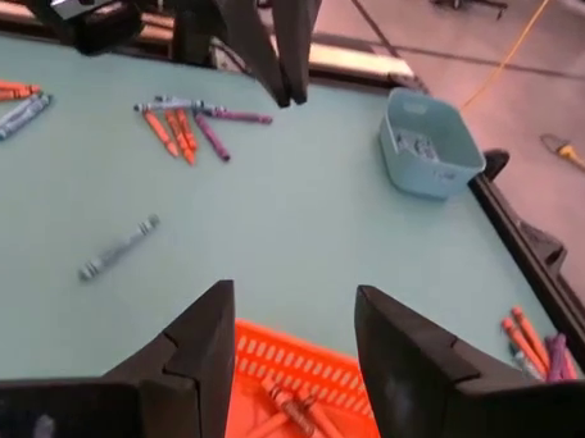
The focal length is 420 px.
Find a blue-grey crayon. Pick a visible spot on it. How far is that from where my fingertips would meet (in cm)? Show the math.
Where the fingertips would meet: pixel (300, 303), depth ≈ 10.9 cm
Blue-grey crayon: pixel (108, 258), depth ≈ 35.3 cm
Forward = object depth - fingertip depth = 35.3 - 10.9 = 24.4 cm
Right of the fingertips ≈ -13.9 cm
Down from the fingertips ≈ 0.4 cm
Distance = sqrt(forward^2 + right^2 + down^2) = sqrt(24.4^2 + (-13.9)^2 + 0.4^2) = 28.1 cm
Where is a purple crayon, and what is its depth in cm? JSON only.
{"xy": [202, 123], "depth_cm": 50.0}
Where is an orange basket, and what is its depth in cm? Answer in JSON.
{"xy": [276, 357], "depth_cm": 29.0}
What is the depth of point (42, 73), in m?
0.503
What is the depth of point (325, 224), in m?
0.440
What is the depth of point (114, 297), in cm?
33.1
